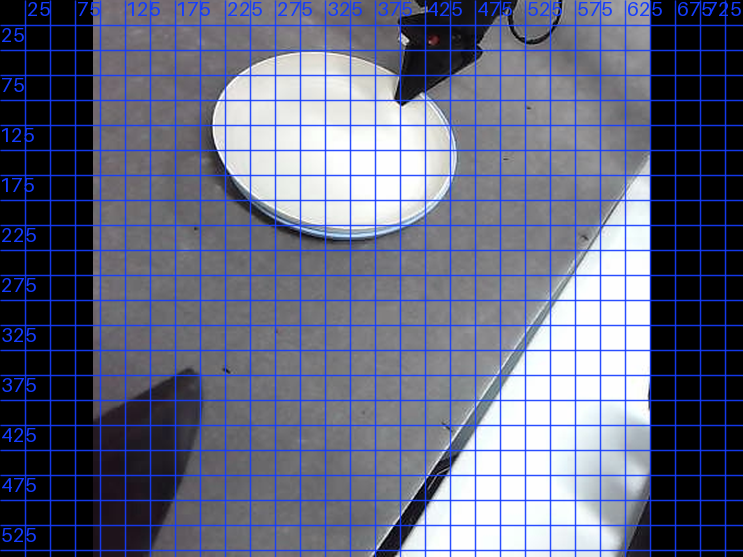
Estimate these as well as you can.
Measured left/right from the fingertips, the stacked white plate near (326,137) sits 9.2 cm to the left.
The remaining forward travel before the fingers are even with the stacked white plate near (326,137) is 43.7 cm.
